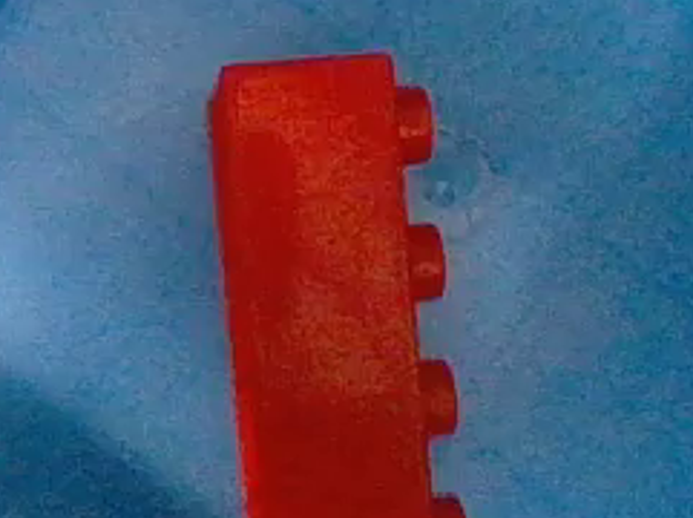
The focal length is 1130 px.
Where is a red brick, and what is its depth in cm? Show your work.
Pixel: (329, 352)
Edge pixels: (230, 356), (417, 340)
Apparent size = √((417 − 230)² + (356 − 340)²) = 188 px
Real size ≈ 2.0 cm
Depth = focal length × real size ÷ apparent size = 1130 × 2.0 ÷ 188 = 12.0 cm
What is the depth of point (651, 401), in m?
0.158
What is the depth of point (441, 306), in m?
0.156
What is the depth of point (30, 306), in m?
0.151
